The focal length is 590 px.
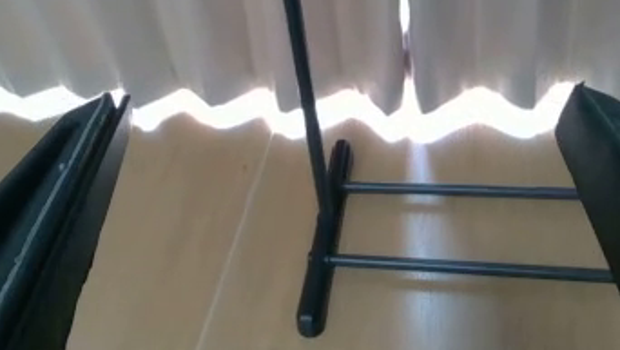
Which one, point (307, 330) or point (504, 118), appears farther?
point (504, 118)

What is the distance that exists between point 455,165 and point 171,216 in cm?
52.0

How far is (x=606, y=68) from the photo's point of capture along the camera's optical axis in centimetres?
102.5

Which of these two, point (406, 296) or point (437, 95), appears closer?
point (406, 296)

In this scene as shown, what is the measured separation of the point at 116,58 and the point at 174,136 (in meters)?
0.199

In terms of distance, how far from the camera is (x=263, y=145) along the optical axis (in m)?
1.148

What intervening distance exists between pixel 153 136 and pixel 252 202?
0.312 metres

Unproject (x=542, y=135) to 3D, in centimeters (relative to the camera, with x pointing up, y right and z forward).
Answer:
(7.5, 42.7, 107.8)

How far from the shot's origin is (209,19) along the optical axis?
1099mm

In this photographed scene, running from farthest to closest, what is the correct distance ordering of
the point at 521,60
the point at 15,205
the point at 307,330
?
the point at 521,60 > the point at 307,330 > the point at 15,205

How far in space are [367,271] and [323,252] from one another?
0.073 m

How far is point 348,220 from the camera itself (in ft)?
3.288

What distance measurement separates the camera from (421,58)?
1.060 m

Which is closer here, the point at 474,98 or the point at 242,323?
the point at 242,323

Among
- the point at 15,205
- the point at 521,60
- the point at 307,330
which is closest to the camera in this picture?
the point at 15,205

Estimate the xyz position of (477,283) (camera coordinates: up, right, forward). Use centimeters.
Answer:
(-15.9, 24.6, 87.6)

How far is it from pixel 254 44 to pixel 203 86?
0.492 feet

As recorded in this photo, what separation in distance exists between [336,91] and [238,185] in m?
0.287

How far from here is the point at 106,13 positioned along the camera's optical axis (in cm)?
111.2

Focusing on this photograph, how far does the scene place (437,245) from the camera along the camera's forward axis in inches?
37.11

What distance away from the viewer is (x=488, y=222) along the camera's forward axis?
37.74 inches

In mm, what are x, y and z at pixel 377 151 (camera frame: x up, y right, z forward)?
(47, 128, 1114)

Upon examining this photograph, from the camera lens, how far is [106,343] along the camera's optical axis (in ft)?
2.931
